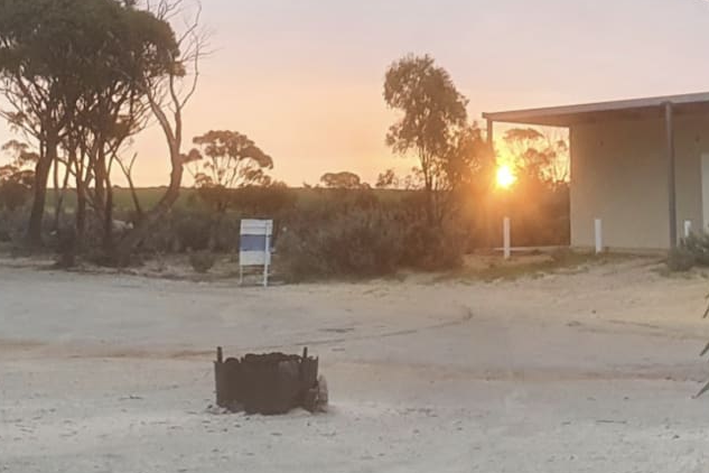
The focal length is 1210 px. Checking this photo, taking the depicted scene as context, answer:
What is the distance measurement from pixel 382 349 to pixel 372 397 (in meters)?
3.93

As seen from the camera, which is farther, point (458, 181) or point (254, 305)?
point (458, 181)

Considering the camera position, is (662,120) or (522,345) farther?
(662,120)

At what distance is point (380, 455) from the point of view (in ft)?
24.6

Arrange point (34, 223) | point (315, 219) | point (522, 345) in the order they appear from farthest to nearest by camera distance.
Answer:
point (34, 223), point (315, 219), point (522, 345)

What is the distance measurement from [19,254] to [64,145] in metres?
3.90

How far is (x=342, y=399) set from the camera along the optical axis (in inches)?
385

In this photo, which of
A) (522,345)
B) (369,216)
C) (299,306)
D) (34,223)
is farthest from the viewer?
(34,223)

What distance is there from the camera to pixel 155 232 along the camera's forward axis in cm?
3868

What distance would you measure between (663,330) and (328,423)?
27.6 ft

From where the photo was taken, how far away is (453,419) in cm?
889

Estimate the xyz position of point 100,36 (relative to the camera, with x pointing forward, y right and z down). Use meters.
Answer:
(33.41, -6.99, -5.49)

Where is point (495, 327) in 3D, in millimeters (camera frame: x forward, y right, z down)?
(16356, 1917, 1240)

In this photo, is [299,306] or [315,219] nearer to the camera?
[299,306]

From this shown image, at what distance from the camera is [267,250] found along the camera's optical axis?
2592 cm

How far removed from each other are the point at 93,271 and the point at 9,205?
34782 mm

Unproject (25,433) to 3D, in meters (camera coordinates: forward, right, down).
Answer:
(8.29, -2.25, 1.34)

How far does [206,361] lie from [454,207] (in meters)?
25.8

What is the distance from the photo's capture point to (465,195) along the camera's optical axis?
38.3m

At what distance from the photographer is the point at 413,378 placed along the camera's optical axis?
37.4 feet

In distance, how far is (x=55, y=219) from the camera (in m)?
44.8

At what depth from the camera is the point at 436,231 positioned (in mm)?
27391

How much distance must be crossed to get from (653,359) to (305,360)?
5303 mm
